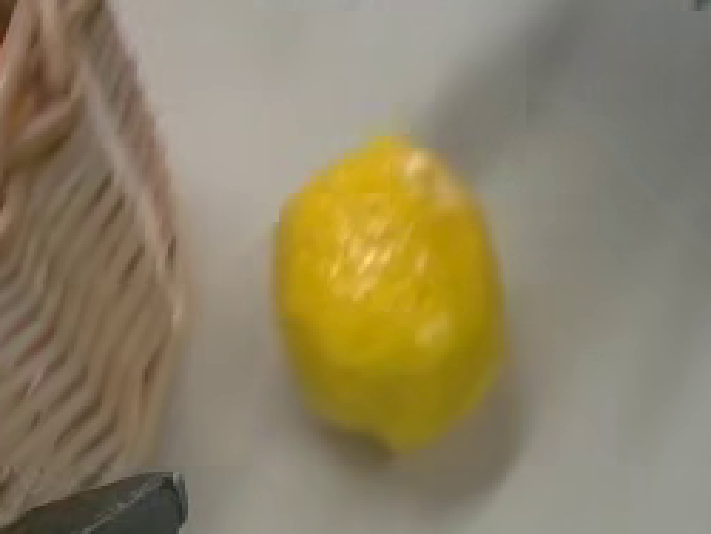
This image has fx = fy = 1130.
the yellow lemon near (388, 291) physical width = 49 mm
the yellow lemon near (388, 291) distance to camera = 238 mm
